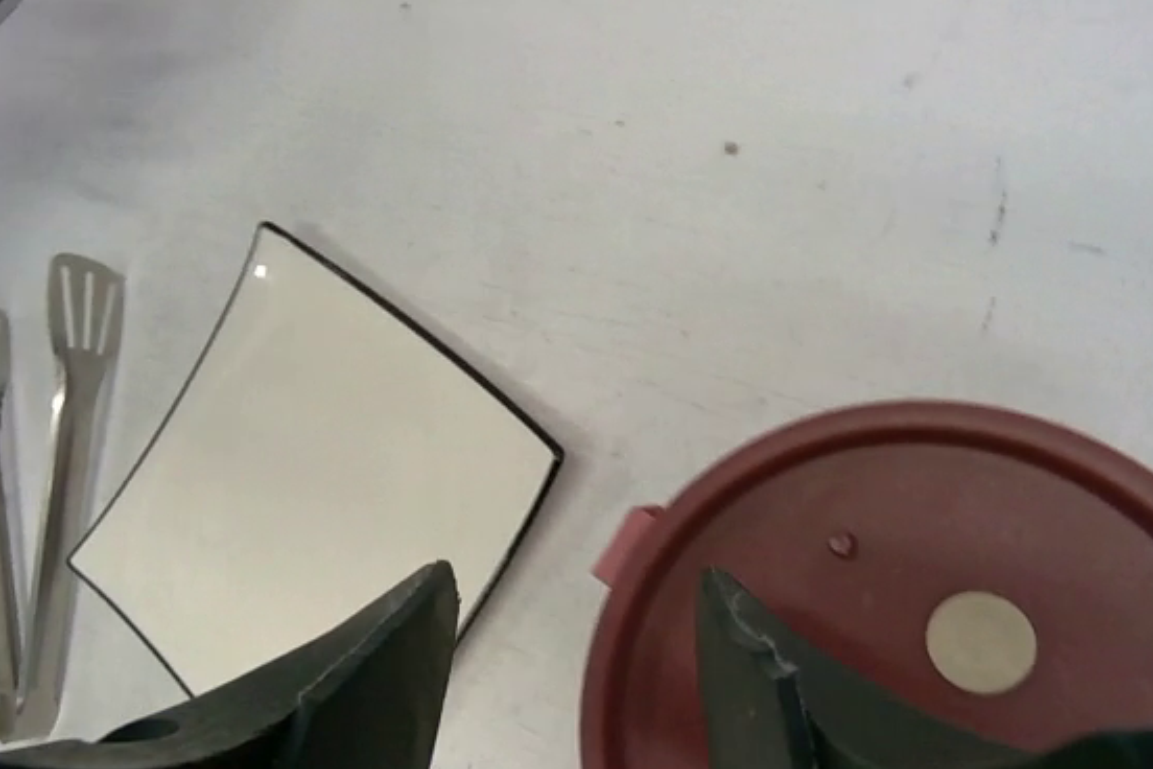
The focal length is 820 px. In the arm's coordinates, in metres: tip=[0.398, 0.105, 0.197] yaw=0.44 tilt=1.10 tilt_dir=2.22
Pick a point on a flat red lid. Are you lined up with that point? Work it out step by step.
Flat red lid: at (943, 669)
Going straight down, the gripper lands at: (665, 598)
Gap right in the image ≈ 0.061 m
Gap up in the image ≈ -0.016 m
Image right, in the arm's axes = (cos(yaw), sin(yaw)) = (cos(0.44), sin(0.44)) = (0.905, 0.426)
Image up, in the arm's axes = (-sin(yaw), cos(yaw)) = (-0.426, 0.905)
Move = gap right × image right + gap up × image up = 0.061 × (0.905, 0.426) + (-0.016) × (-0.426, 0.905) = (0.062, 0.012) m
New position = tip + move = (0.398, 0.105) + (0.062, 0.012) = (0.460, 0.117) m
Distance to move = √(0.062² + 0.012²) = 0.063 m
Lined up (within 0.02 m)? 0.063 ≥ 0.02, so no
